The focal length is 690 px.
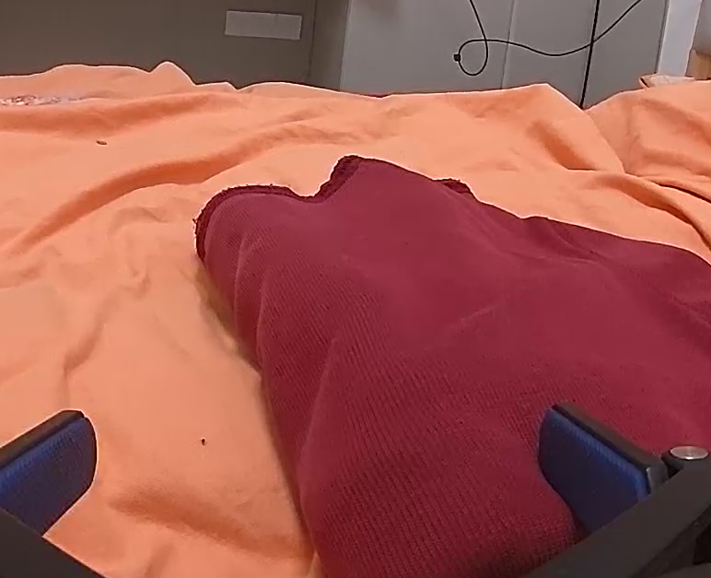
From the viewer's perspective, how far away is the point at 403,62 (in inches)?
70.71

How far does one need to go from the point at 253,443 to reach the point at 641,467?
14.2cm

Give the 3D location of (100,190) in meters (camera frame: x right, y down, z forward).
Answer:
(-0.154, -0.059, 0.393)

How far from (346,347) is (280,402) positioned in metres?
0.034

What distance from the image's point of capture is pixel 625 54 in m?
1.913

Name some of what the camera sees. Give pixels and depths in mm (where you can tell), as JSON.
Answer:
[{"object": "hanging cable", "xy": [558, 54]}, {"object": "dark red knit garment", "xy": [458, 353], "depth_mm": 185}]

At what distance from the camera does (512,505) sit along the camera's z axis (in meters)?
0.138

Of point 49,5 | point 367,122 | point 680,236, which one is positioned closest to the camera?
point 680,236

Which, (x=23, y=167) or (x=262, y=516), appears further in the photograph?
(x=23, y=167)

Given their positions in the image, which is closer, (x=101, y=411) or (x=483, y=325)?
(x=483, y=325)

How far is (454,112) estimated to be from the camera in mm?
682

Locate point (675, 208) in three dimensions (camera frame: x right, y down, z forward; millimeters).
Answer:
(223, -53, 440)

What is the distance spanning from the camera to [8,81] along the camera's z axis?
1065 millimetres

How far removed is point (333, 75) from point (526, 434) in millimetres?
1859

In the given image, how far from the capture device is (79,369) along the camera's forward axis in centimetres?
23.7

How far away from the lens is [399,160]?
54.7cm

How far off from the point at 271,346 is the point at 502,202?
269mm

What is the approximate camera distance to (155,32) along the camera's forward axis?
2.129 metres
